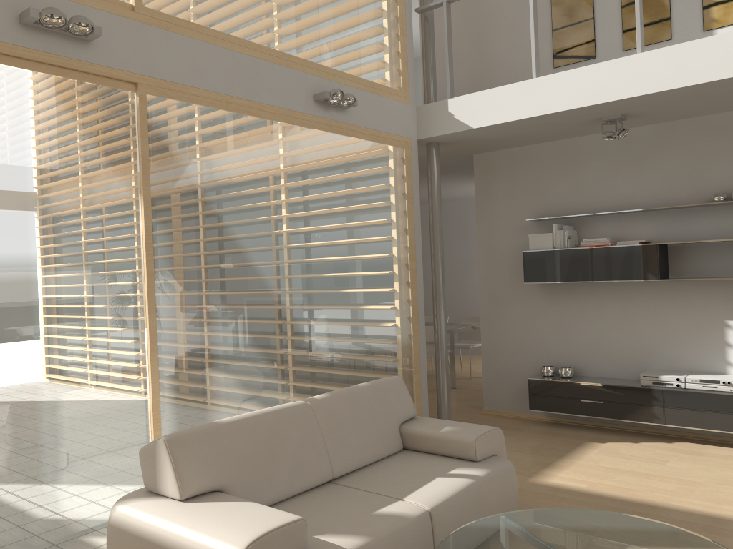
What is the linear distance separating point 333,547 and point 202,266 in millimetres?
1964

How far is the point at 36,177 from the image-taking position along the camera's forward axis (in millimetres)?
3164

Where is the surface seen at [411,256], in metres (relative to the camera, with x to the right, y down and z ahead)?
(0.40, -0.15, 5.60)

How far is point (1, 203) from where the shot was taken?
3031 mm

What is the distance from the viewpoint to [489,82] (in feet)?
21.3

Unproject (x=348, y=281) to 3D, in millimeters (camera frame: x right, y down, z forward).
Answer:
(-142, 53, 4939)

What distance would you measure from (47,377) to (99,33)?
1775 millimetres

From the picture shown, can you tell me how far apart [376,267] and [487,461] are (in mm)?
2060

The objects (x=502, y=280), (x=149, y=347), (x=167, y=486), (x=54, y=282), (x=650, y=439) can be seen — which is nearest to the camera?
(x=167, y=486)

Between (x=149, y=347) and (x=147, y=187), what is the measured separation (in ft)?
2.98

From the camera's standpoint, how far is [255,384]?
419cm

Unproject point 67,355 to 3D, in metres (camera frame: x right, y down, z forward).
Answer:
(-1.53, 0.42, 3.25)

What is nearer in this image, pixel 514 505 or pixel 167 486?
pixel 167 486

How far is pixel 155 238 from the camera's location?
3.64 metres

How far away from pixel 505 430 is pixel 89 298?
3.96 meters

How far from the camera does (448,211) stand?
11249 mm

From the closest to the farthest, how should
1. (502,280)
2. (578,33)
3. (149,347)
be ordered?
(149,347), (578,33), (502,280)

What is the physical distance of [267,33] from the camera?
4360mm

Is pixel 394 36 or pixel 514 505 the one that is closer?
pixel 514 505

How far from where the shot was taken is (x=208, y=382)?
12.8 feet

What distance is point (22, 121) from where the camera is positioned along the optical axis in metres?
3.12

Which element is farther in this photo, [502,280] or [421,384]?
[502,280]

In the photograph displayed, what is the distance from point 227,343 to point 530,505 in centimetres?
218
